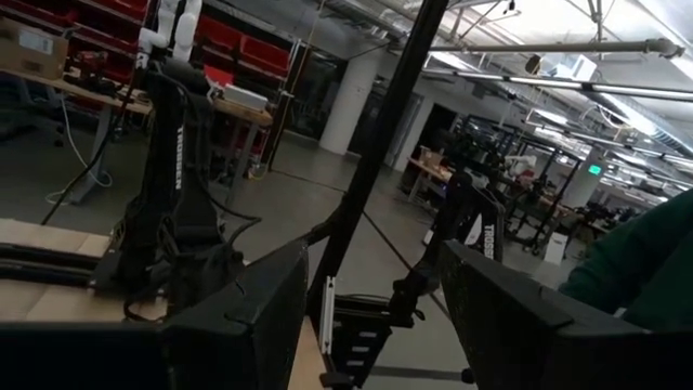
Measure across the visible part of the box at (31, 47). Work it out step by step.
Real size ≈ 27.1 cm
Edges: (26, 72), (35, 28)
Size in pixels = √((35 - 26)² + (72 - 28)²) = 45 px
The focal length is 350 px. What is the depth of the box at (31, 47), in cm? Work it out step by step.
Distance from the camera = focal length · real size / size in pixels = 350 · 27.1 / 45 = 210.8 cm
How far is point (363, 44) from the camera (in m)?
5.504
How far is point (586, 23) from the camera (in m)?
3.701
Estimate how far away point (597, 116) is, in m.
5.050
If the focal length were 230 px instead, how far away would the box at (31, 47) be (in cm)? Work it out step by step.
Distance from the camera = focal length · real size / size in pixels = 230 · 27.1 / 45 = 138.5 cm
